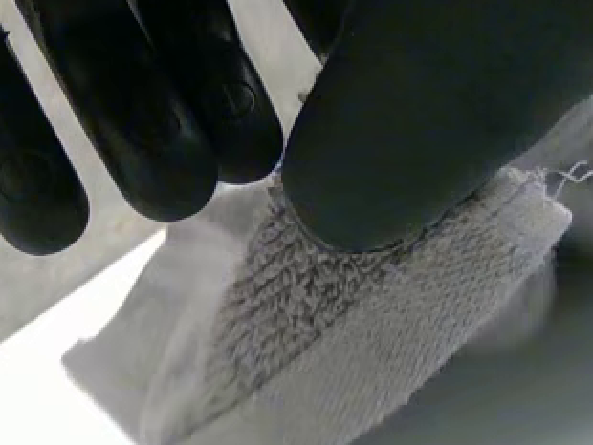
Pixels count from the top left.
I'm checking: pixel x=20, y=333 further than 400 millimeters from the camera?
yes
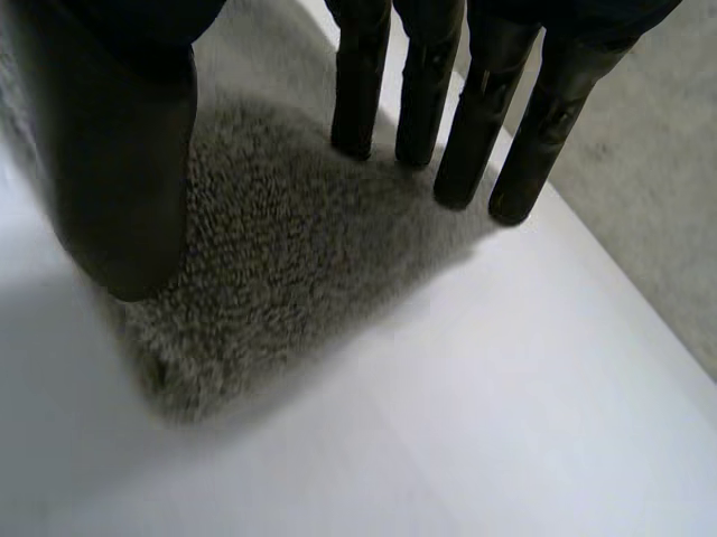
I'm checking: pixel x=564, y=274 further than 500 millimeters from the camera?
no
